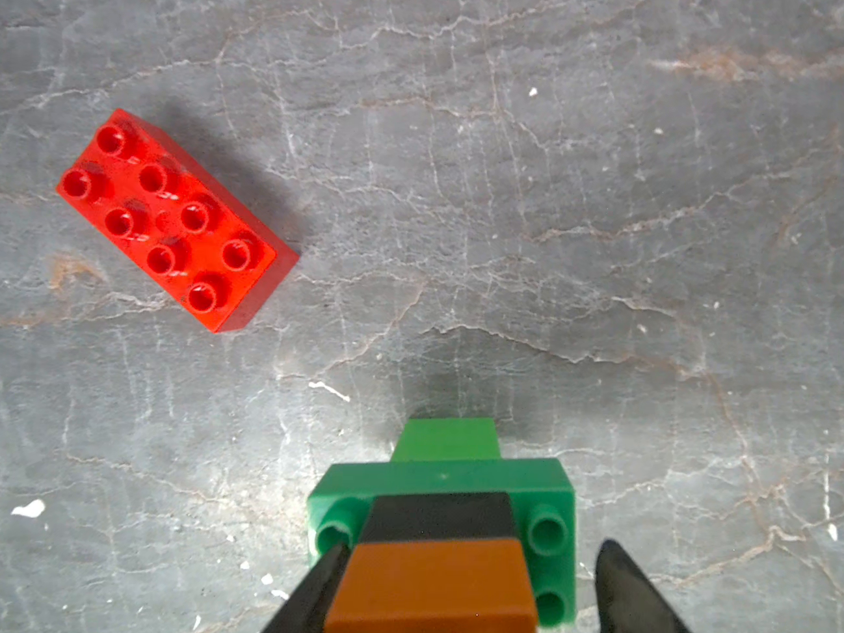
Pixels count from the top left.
how far do I still have to push forward to be even with the red lego brick at (134, 186)
7.5 cm
From what the wrist cam shows, up or down to be dead-on the red lego brick at (134, 186)?
Up
State the distance between the gripper fingertips and the orange lego brick at (430, 625).
3.0 cm
Estimate the left/right move needed to align the gripper with the red lego brick at (134, 186).
10.7 cm left
